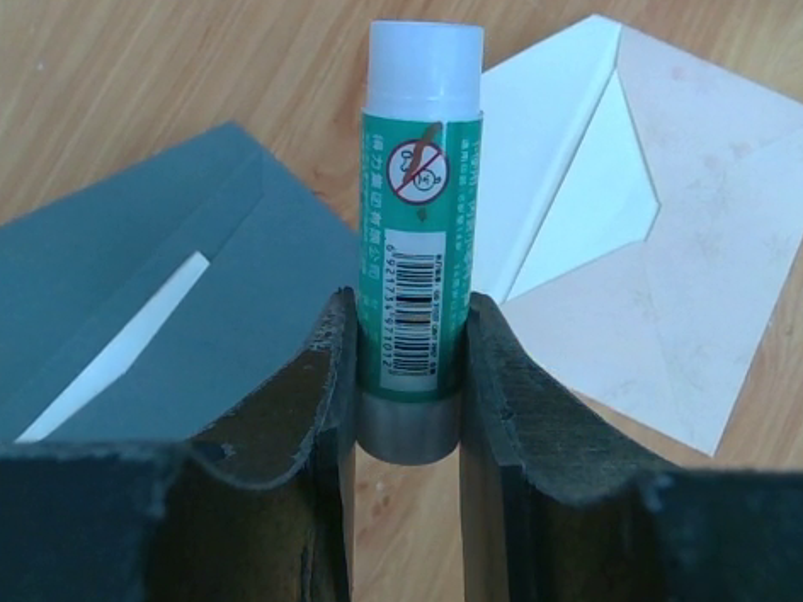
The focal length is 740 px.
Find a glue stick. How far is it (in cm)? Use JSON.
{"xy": [422, 96], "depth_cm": 10.7}
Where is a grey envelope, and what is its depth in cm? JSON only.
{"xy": [56, 276], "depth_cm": 31.2}
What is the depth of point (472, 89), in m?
0.110
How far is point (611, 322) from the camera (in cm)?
31.9
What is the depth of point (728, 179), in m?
0.329
